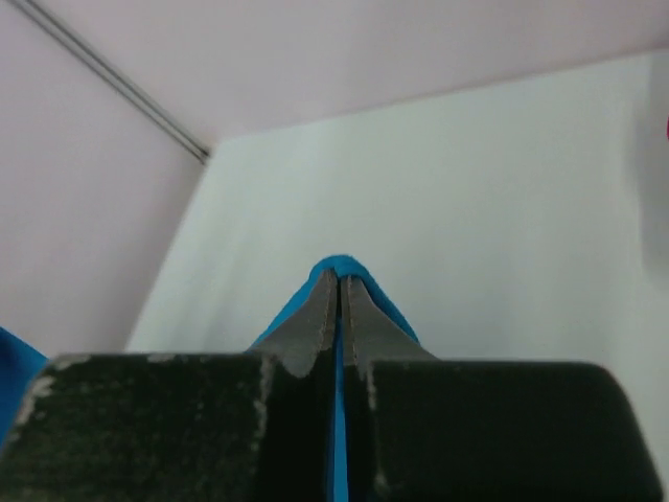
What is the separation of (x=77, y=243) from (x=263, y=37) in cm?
56.2

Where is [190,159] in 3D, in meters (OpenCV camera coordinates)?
(-0.401, -0.255, 1.099)

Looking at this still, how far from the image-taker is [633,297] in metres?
0.43

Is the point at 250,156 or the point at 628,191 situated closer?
the point at 628,191

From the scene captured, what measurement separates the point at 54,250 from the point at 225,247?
341 mm

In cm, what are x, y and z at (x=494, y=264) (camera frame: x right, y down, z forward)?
(19.9, 1.3, 52.2)

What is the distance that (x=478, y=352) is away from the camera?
0.48 meters

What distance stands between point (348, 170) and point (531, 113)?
30.6cm

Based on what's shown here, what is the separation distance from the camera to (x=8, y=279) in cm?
73.5

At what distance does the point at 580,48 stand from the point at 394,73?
0.889 feet

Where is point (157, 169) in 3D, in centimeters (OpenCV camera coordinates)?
(-45.2, -20.8, 101.0)

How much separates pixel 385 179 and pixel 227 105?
402mm

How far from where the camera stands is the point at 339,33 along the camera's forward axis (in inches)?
25.08

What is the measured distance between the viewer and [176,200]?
1050mm

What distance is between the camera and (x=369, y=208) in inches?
26.30

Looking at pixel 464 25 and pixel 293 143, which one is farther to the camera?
pixel 293 143

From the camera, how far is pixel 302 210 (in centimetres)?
74.3

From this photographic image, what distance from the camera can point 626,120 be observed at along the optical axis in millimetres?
529

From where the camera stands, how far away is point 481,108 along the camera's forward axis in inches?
25.83

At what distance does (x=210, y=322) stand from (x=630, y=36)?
30.02 inches

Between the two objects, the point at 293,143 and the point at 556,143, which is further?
the point at 293,143
